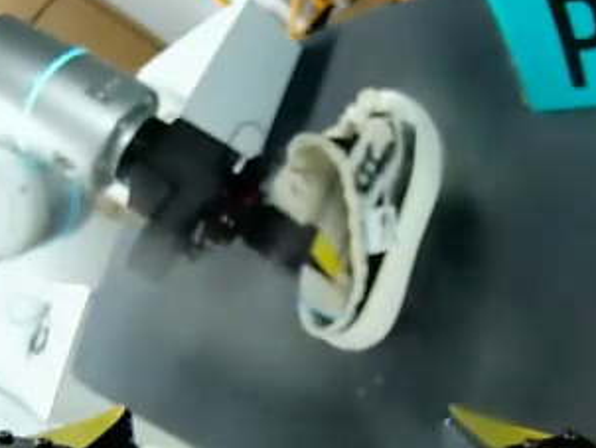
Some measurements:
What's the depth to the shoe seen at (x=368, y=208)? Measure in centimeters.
approx. 31.7 centimeters

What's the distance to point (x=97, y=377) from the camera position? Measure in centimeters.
approx. 61.1 centimeters

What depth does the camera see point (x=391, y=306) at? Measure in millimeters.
approx. 327 millimeters

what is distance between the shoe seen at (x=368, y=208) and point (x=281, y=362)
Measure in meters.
approx. 0.176 meters

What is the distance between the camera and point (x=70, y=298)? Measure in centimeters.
approx. 126.4 centimeters

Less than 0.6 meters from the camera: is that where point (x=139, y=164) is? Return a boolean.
true

